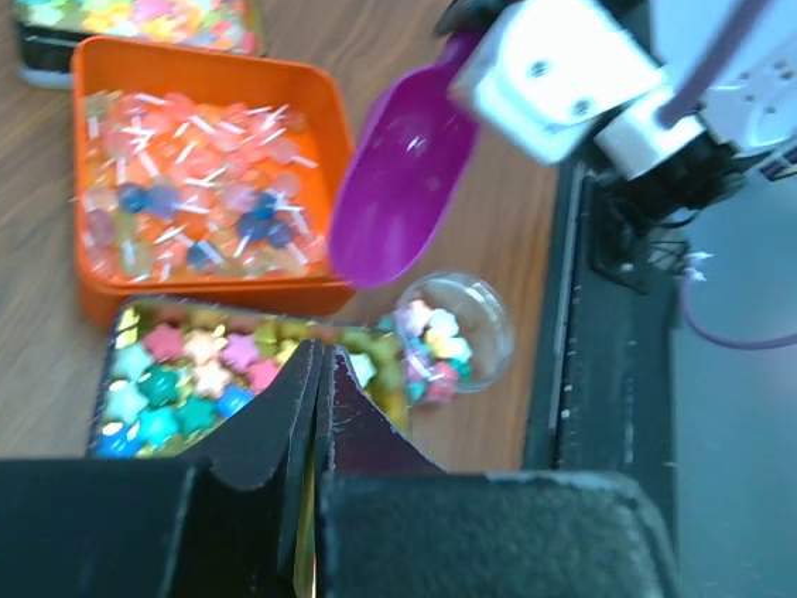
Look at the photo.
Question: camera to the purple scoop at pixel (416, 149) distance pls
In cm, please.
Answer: about 29.5 cm

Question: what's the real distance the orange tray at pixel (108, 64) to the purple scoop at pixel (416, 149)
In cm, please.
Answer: about 23.5 cm

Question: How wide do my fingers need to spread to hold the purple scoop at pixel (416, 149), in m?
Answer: about 0.057 m

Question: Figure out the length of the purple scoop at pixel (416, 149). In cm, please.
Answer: about 14.1 cm

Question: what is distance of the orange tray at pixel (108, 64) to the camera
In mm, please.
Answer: about 381 mm

